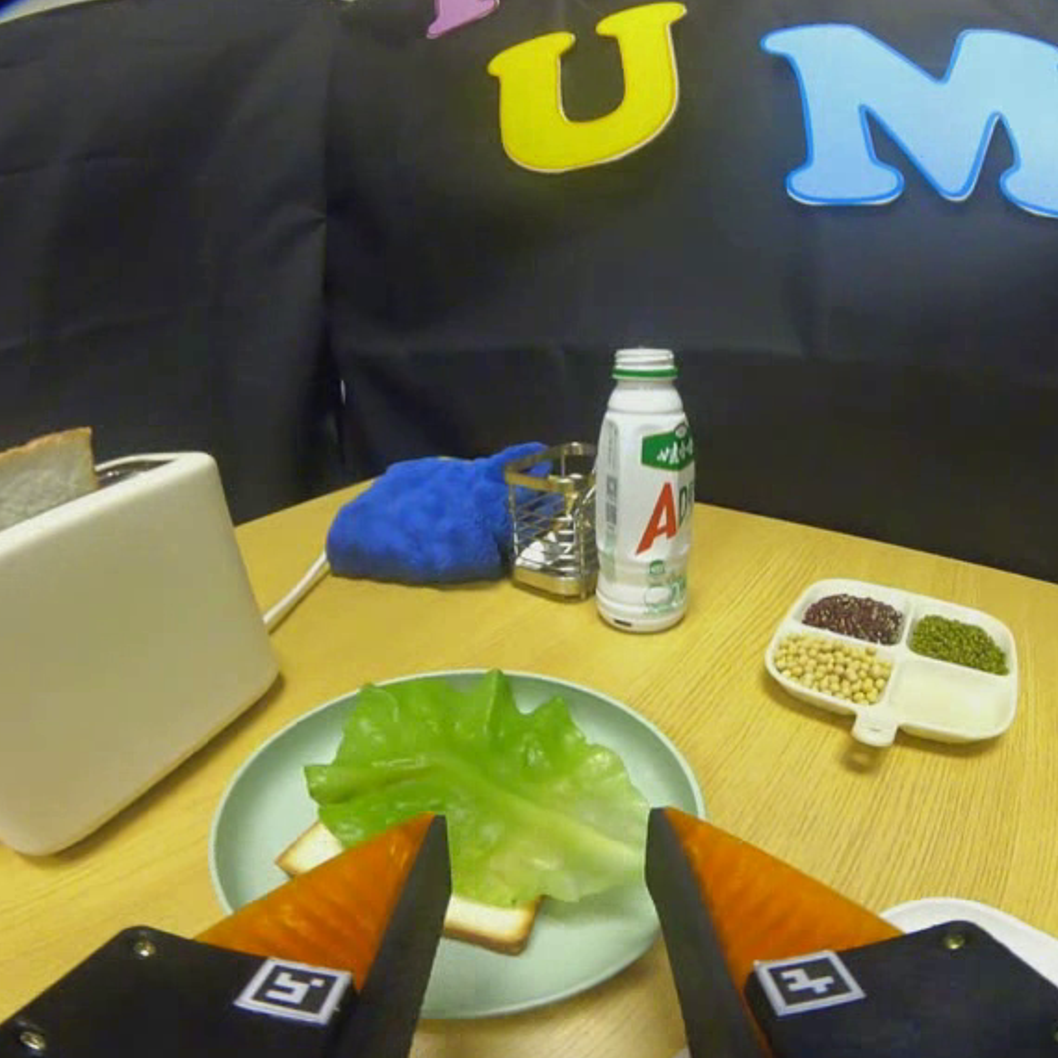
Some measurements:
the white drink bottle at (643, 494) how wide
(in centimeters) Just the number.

6.4

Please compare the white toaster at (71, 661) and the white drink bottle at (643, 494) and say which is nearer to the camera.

white toaster

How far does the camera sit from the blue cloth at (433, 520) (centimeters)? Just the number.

49.1

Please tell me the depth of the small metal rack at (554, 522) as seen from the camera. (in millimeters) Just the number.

459

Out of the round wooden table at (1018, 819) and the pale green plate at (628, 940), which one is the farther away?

round wooden table

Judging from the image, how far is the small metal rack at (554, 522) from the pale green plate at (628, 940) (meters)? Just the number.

0.344

